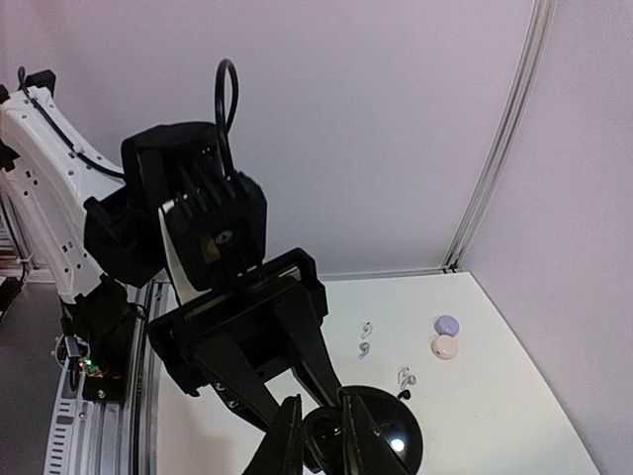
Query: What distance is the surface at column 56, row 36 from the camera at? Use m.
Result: Roughly 0.347 m.
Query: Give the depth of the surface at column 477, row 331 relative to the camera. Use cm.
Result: Roughly 62.8 cm.
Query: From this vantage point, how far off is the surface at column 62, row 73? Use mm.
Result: Roughly 385 mm.
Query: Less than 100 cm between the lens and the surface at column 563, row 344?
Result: Yes.
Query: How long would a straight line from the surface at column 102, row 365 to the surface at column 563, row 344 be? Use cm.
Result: Roughly 79.2 cm.
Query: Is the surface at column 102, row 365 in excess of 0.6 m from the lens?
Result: No.
